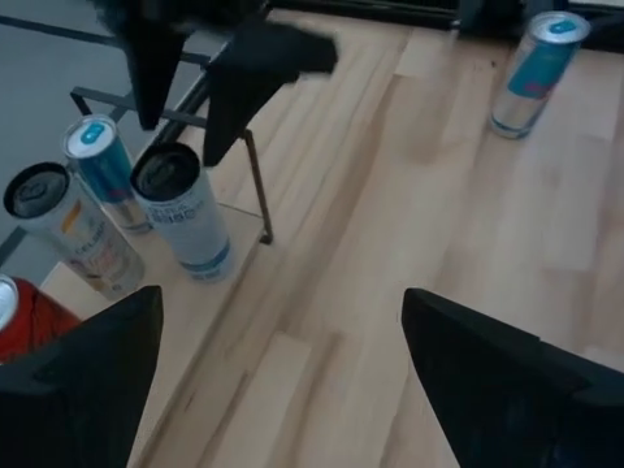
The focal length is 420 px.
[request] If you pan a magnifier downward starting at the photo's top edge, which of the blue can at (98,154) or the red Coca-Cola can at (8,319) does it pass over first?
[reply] the blue can
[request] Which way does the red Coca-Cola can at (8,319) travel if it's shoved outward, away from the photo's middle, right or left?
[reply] left
